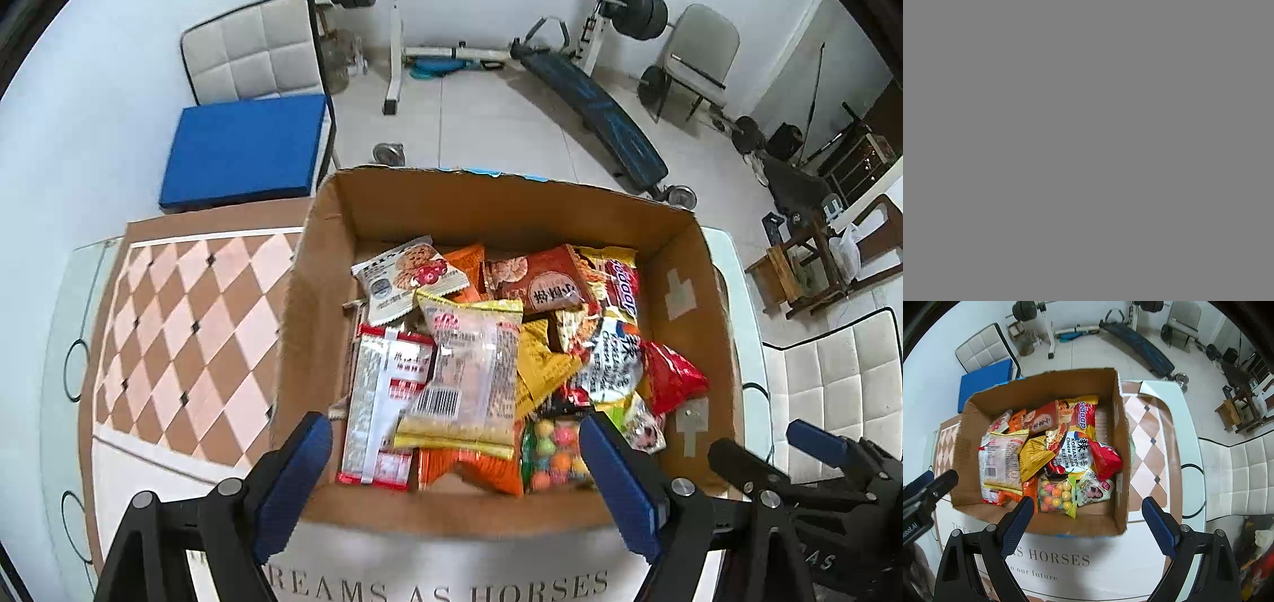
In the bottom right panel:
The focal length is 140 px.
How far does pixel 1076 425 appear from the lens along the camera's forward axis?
0.750ft

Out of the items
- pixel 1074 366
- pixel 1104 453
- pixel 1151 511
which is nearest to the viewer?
pixel 1151 511

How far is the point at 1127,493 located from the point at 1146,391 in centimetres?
23.2

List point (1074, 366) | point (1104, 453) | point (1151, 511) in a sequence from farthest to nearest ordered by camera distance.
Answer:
point (1074, 366)
point (1104, 453)
point (1151, 511)

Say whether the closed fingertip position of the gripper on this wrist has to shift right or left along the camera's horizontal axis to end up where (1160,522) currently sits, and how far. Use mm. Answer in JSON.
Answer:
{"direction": "right", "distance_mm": 47}

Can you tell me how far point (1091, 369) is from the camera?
0.191 metres

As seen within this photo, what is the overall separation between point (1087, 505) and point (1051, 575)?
181 mm

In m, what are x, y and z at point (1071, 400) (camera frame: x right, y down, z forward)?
(-0.029, -0.106, 0.249)

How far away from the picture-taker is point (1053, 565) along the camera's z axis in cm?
22.2

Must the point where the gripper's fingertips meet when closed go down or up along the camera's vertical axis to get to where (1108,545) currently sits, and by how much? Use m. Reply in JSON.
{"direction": "down", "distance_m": 0.126}

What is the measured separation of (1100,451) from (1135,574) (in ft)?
0.847

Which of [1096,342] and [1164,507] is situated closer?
[1164,507]

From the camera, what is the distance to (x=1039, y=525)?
172 millimetres

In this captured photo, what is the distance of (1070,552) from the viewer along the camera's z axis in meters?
0.227

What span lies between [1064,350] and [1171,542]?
66.44 inches

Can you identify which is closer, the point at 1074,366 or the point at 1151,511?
the point at 1151,511

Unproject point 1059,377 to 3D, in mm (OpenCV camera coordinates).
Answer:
(-46, -135, 209)

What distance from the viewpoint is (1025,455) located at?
21.7 centimetres

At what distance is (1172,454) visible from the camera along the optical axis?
0.248m

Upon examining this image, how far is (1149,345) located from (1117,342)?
1.324 feet

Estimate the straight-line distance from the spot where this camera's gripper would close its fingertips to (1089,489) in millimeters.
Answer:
85

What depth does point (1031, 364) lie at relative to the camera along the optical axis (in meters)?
1.183

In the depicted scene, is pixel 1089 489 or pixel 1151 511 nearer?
pixel 1151 511

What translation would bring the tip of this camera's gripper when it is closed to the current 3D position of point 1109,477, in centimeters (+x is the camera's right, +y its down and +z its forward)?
(3.1, -0.8, 7.8)

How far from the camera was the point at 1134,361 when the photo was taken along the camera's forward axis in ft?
3.572

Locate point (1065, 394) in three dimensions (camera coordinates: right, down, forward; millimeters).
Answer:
(-41, -120, 247)

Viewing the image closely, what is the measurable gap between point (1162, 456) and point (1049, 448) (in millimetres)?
209
